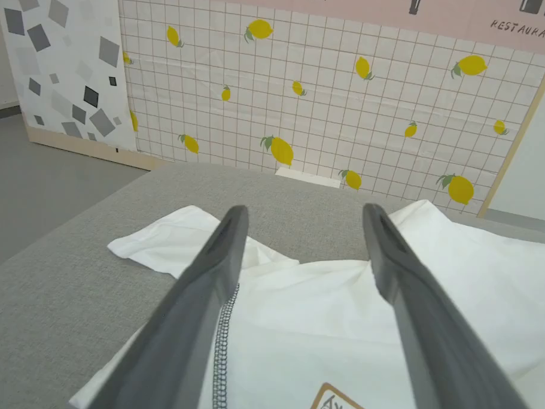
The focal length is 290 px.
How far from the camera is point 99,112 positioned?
1147 mm

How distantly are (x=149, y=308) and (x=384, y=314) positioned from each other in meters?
0.20

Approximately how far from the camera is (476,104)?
76.1 cm

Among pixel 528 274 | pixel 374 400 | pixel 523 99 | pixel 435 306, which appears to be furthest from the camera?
pixel 523 99

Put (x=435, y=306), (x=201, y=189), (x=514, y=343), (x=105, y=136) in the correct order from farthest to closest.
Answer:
(x=105, y=136) → (x=201, y=189) → (x=514, y=343) → (x=435, y=306)

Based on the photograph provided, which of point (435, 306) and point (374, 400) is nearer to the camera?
point (435, 306)

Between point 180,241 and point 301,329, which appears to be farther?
point 180,241

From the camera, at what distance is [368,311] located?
25.3 cm

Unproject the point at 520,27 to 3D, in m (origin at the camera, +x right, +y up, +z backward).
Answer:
(0.620, 0.443, -0.652)

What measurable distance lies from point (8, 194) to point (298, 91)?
3.440 ft

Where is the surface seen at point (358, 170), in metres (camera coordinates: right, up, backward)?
(0.286, 0.114, -0.961)

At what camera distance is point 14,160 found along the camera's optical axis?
1.25 metres

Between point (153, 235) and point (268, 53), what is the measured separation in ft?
2.39

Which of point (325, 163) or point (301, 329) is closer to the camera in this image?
point (301, 329)

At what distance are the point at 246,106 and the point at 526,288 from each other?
0.87 meters

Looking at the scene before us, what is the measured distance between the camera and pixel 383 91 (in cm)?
81.8

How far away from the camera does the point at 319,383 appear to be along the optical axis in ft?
0.69

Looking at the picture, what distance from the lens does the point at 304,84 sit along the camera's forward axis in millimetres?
874

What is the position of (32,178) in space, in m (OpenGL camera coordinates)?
(-0.901, 0.100, -1.135)

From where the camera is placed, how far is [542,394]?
0.20m

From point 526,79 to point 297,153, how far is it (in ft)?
2.21

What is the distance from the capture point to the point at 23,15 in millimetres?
1023

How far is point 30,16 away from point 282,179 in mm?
1188
